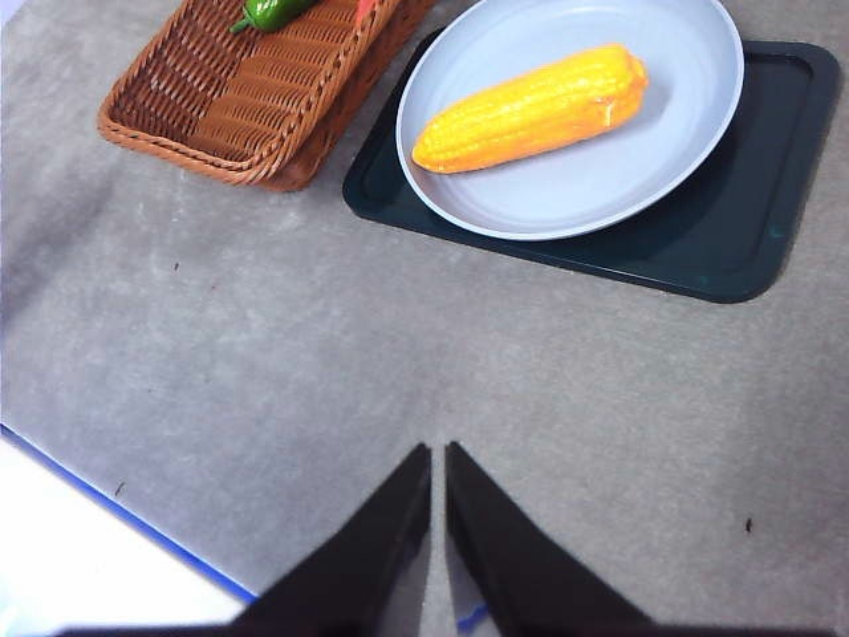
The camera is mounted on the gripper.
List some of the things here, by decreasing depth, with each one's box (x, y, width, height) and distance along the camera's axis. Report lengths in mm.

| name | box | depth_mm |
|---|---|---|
| brown wicker basket | [98, 0, 336, 191] | 495 |
| light gray plate | [397, 0, 347, 240] | 339 |
| yellow corn cob | [413, 44, 236, 129] | 314 |
| black tray | [344, 33, 496, 270] | 305 |

